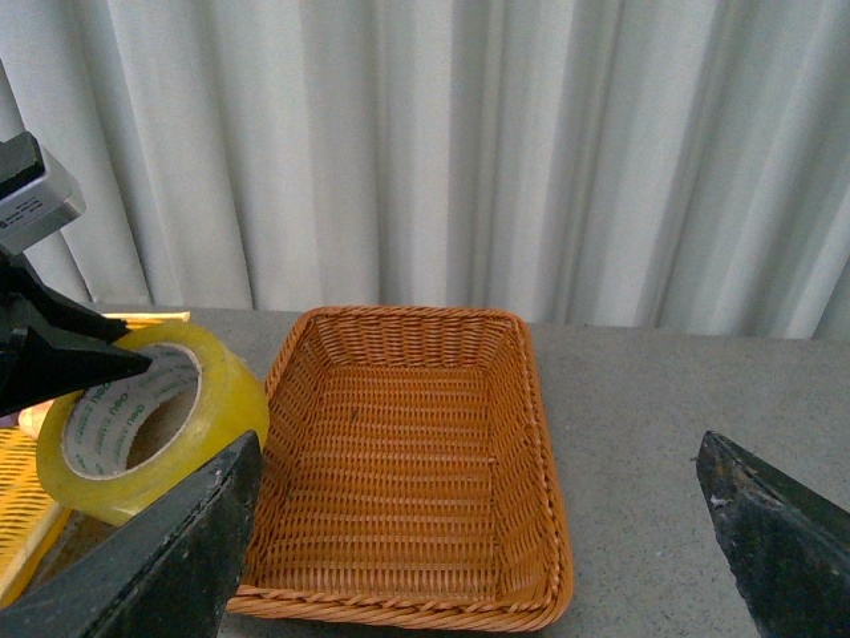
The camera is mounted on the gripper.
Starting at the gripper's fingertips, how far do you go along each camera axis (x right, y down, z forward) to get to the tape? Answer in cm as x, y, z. (-19.4, 4.9, 22.0)
